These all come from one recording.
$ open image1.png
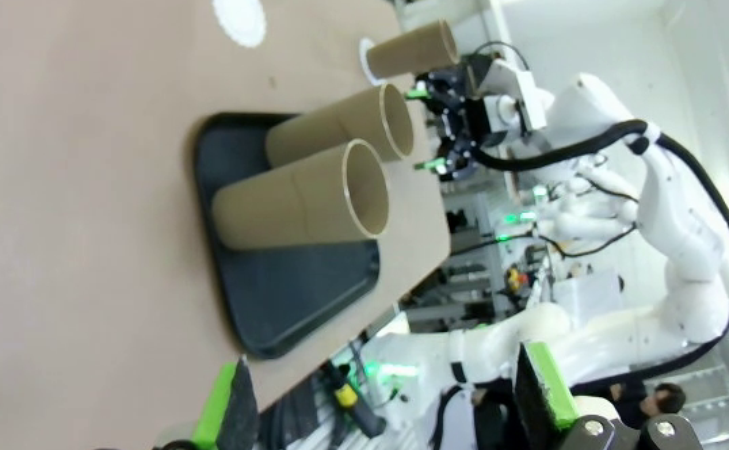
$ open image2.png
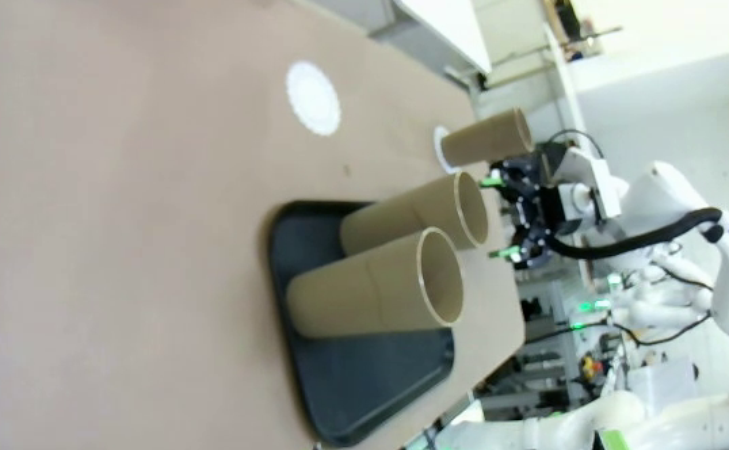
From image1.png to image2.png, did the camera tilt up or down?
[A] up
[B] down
A
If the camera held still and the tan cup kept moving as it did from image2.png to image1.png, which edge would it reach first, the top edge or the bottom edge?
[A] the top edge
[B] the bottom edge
A
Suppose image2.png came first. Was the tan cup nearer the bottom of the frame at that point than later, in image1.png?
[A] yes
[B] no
A
